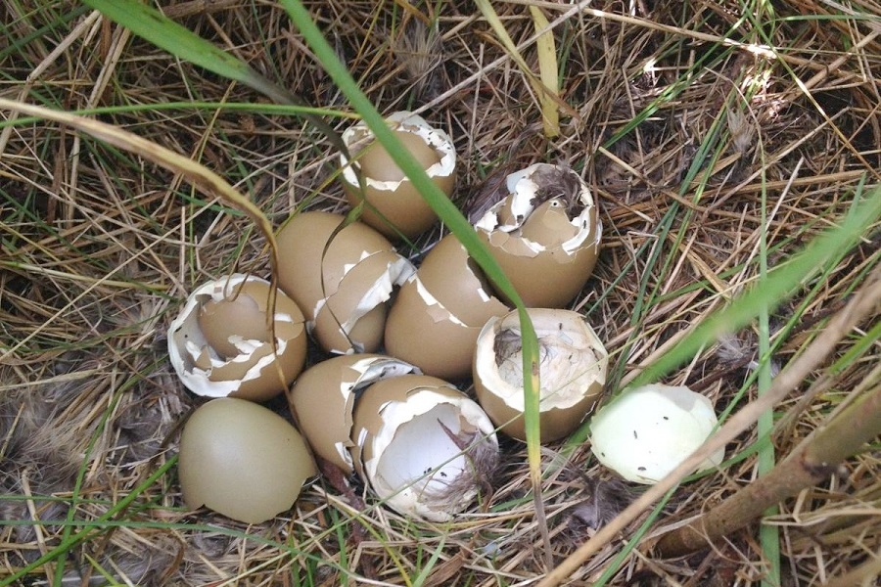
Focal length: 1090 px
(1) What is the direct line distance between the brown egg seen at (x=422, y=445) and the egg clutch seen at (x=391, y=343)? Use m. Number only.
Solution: 0.031
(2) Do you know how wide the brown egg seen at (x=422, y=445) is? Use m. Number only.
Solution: 0.036
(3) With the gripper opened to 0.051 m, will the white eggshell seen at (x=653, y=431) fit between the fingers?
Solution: yes
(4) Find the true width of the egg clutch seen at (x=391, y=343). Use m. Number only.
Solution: 0.134
